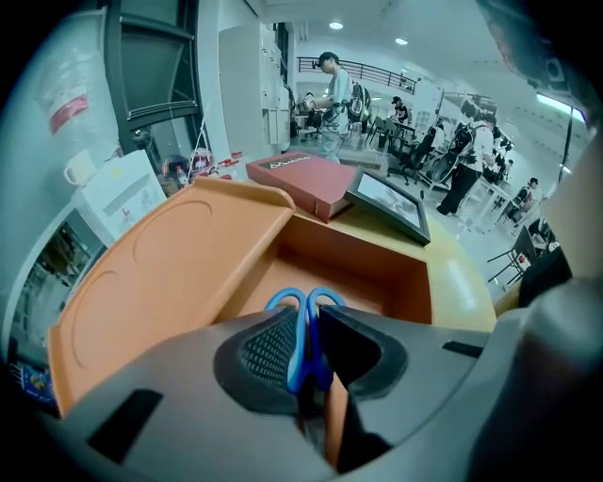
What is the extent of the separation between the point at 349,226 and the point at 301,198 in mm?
91

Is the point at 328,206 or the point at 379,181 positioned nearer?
the point at 328,206

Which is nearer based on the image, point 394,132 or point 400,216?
point 400,216

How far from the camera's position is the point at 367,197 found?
195mm

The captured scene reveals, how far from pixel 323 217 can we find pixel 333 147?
1.463 meters

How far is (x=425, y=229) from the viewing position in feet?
0.617

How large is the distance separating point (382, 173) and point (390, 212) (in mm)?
2676

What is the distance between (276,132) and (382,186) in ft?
5.568

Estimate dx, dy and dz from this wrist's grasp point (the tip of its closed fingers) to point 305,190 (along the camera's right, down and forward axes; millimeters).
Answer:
(-3, -131, 111)

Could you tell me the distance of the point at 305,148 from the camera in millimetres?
2342

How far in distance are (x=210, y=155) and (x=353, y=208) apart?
1.507 metres

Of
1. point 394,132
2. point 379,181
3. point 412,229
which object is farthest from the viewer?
point 394,132

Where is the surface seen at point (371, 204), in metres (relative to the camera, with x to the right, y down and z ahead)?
(0.097, -0.049, 0.188)

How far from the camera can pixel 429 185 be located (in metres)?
2.163

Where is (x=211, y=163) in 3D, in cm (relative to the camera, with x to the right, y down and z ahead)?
(-88.1, -73.5, 114.5)

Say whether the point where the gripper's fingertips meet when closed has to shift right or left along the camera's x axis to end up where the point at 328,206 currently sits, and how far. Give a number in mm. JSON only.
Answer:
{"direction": "right", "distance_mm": 29}

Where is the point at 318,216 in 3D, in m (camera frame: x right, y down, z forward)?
(0.026, -0.036, 0.224)

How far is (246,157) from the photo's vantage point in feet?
4.536

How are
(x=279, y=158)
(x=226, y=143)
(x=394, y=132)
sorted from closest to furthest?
(x=279, y=158) → (x=226, y=143) → (x=394, y=132)

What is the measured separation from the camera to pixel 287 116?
133.9 centimetres

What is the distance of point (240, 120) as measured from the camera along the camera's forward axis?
3.663 feet

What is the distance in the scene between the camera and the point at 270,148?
1.526 meters

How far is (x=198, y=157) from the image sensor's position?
40.54 inches

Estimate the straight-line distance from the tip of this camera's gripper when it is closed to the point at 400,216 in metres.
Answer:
0.184

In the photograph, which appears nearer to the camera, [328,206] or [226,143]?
[328,206]

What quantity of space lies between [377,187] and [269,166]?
0.221 metres
